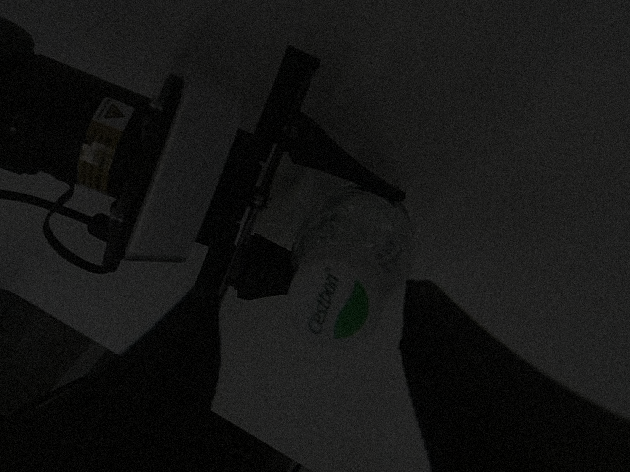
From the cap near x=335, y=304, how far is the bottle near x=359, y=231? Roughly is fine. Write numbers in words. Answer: seven centimetres
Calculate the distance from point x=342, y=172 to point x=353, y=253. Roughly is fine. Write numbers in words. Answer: ten centimetres
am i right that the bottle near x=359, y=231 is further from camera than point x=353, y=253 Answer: yes
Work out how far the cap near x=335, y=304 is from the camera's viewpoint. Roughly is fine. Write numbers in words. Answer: sixteen centimetres
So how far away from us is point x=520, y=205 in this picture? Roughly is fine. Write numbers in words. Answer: thirty-one centimetres
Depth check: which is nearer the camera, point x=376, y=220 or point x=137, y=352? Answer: point x=137, y=352
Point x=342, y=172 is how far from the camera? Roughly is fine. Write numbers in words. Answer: twenty-six centimetres
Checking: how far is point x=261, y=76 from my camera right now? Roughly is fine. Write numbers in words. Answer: thirty-three centimetres
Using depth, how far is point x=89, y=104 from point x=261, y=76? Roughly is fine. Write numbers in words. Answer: thirteen centimetres
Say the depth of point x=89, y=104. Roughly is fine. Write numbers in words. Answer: twenty-three centimetres
